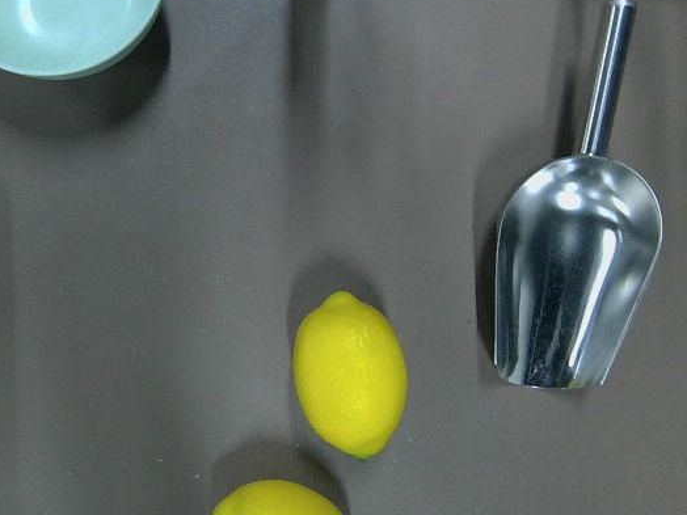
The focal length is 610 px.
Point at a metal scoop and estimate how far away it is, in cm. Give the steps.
Position in the image: (580, 224)
Edge pixels: (533, 175), (661, 229)
Size in the image = √((661 - 533)² + (229 - 175)²) = 139 px
True size ≈ 8.5 cm
Distance = focal length · true size / size in the image = 610 · 8.5 / 139 = 37.3 cm
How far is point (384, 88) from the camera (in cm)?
40.1
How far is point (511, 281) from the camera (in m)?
0.375
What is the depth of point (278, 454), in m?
0.376
